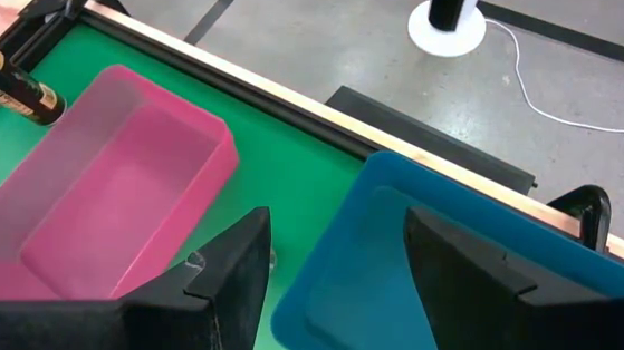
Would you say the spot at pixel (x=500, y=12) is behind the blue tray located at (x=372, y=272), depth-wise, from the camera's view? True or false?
True
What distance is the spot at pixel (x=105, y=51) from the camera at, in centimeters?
51.6 cm
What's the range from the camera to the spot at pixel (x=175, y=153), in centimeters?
43.5 cm
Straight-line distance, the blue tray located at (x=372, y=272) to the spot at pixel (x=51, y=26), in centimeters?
57.6 cm
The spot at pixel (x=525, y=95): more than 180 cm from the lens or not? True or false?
False
